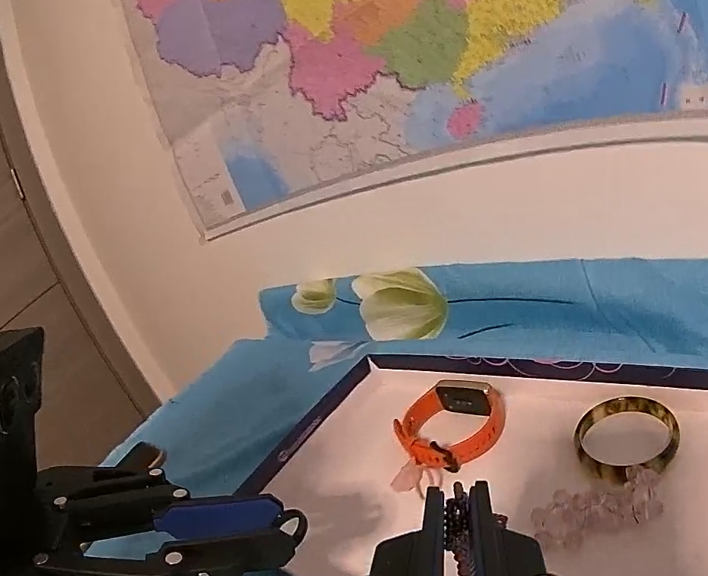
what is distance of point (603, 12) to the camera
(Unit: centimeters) Roughly 24.7 centimeters
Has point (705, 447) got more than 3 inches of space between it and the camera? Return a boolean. True
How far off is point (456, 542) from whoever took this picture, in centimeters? Roughly 10.8 centimeters
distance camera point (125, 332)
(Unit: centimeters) Roughly 131.3 centimeters
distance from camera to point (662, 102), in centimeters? Roughly 25.1 centimeters
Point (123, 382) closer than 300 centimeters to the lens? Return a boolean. True
